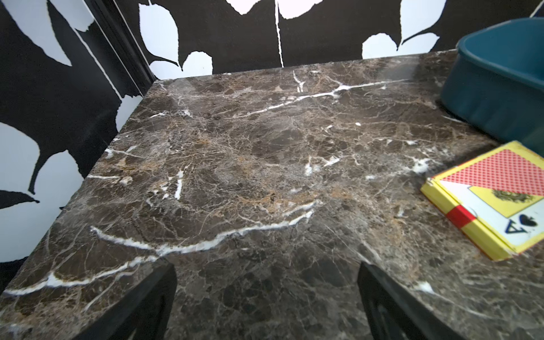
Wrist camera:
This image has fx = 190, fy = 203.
Query: fingertips—the teal storage box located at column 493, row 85 distance? A rough figure will do.
Result: Roughly 11 inches.
